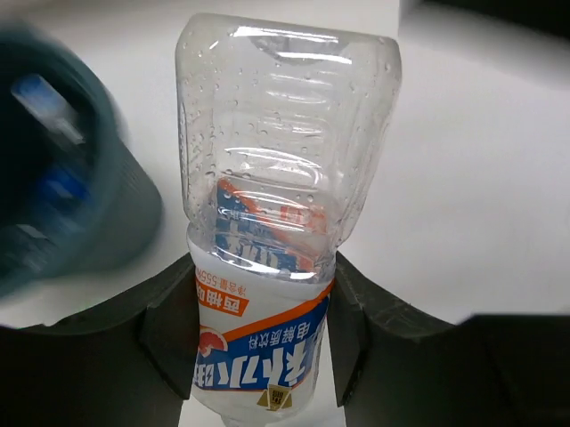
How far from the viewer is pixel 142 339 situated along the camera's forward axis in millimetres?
77

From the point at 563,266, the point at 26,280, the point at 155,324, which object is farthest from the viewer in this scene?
the point at 563,266

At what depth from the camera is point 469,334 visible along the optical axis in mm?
40

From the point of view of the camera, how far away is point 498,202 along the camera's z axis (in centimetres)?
47.6

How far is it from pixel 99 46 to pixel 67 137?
1.066 feet

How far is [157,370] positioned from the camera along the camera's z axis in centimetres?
8.7

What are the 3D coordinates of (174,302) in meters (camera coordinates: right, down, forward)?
(-0.030, 0.024, 0.099)

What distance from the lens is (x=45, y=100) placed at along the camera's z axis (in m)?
0.325

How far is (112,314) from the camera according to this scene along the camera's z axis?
0.078 metres

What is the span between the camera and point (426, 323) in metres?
0.072

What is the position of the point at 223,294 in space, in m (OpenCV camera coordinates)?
(-0.017, 0.024, 0.111)

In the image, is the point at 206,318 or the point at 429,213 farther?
the point at 429,213

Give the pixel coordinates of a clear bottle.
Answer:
[285,178]

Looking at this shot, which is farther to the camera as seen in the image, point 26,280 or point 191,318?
point 26,280

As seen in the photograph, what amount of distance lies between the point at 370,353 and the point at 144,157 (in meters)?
0.542

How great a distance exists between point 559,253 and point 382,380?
530mm

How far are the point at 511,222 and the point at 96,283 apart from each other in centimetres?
57.9

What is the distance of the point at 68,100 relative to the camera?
341 mm
